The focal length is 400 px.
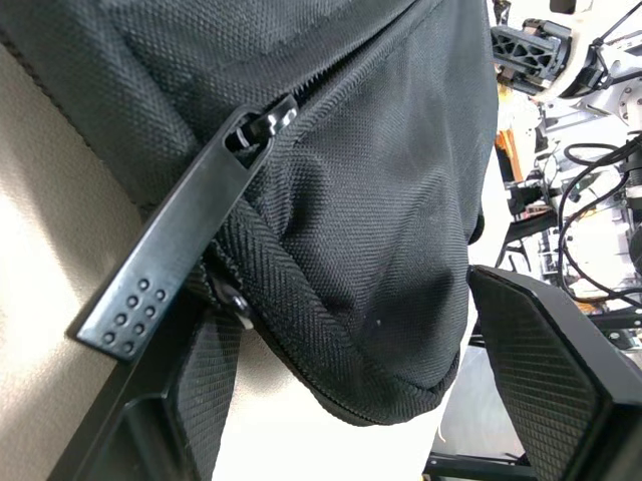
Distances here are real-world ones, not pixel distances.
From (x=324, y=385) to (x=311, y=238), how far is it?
1.10 inches

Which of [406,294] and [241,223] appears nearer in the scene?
[241,223]

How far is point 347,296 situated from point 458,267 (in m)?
0.05

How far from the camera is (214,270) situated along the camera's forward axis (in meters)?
0.06

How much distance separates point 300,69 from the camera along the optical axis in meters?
0.07

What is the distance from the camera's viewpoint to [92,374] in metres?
0.08

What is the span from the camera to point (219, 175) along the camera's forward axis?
2.37 inches

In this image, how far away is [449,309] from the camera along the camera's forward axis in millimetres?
105

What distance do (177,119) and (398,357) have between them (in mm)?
68

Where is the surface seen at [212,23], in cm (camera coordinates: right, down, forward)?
(-1.8, -3.6, 6.6)

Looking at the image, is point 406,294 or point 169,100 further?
point 406,294

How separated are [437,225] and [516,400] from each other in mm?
49

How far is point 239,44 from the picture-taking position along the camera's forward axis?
0.226 feet

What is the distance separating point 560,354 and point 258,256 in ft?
0.17

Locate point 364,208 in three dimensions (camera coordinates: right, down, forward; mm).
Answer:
(10, -7, 88)

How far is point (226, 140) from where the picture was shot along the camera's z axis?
6.3 centimetres

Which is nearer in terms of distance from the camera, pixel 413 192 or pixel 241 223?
pixel 241 223

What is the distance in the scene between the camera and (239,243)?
0.208 ft

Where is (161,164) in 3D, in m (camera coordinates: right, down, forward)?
(-0.025, -0.011, 0.061)

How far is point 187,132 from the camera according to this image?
2.44 inches
